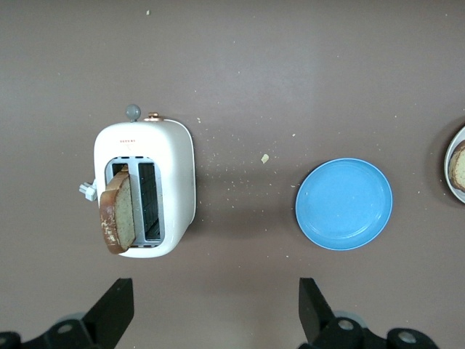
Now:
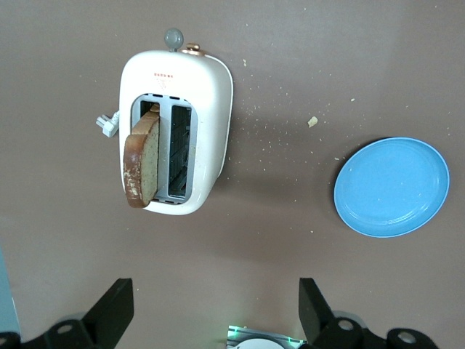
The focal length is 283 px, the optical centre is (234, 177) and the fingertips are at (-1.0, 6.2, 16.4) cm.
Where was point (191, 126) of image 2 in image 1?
[156, 177]
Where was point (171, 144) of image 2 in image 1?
[142, 195]
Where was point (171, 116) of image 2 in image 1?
[139, 172]
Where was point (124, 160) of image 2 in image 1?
[101, 212]
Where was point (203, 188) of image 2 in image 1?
[175, 229]
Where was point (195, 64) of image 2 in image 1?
[151, 128]
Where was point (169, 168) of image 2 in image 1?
[143, 216]
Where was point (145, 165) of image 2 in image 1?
[120, 214]
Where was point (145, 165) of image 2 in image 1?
[120, 215]
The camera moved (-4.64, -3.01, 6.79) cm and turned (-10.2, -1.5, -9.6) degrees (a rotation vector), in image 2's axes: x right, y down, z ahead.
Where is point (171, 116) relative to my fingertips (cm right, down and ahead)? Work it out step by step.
Same point in image 1: (139, 172)
Lens distortion: small
With the camera's turn undone = (139, 172) rotated by (10.2, 1.5, 9.6) degrees = (151, 106)
Parallax in x = 151 - 171 = -20 px
Pixels from centre = 151 - 234 = -83 px
Depth = (focal length * move right - pixels from centre * move ahead) / parallax = (283 * (-4.64) - (-83) * 6.79) / (-20) = (-1313.12 - (-563.57)) / (-20) = -749.55 / (-20) = 37.5 cm
Right of the camera = (x - centre x) * depth / focal length = (171 - 234) * 37.5 / 283 = -8.3 cm
Down from the camera = (y - centre y) * depth / focal length = (116 - 177) * 37.5 / 283 = -8.1 cm
From the fingertips = (right, down, depth) - fingertips = (-8.3, -8.1, 37.5) - (-1.0, 6.2, 16.4) = (-7.3, -14.3, 21.1) cm
Between the fingers? no
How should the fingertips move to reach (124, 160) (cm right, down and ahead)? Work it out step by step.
Same point in image 1: (101, 212)
Lens distortion: small
With the camera's turn undone = (101, 212) rotated by (10.2, 1.5, 9.6) degrees = (110, 140)
Parallax in y = 140 - 160 = -20 px
Pixels from centre = 140 - 177 = -37 px
Depth = (focal length * move down - pixels from centre * move ahead) / parallax = (283 * (-3.01) - (-37) * 6.79) / (-20) = (-851.83 - (-251.23)) / (-20) = -600.6 / (-20) = 30.0 cm
Right of the camera = (x - centre x) * depth / focal length = (124 - 234) * 30.0 / 283 = -11.7 cm
Down from the camera = (y - centre y) * depth / focal length = (160 - 177) * 30.0 / 283 = -1.8 cm
From the fingertips = (right, down, depth) - fingertips = (-11.7, -1.8, 30.0) - (-1.0, 6.2, 16.4) = (-10.7, -8.0, 13.6) cm
Between the fingers? no
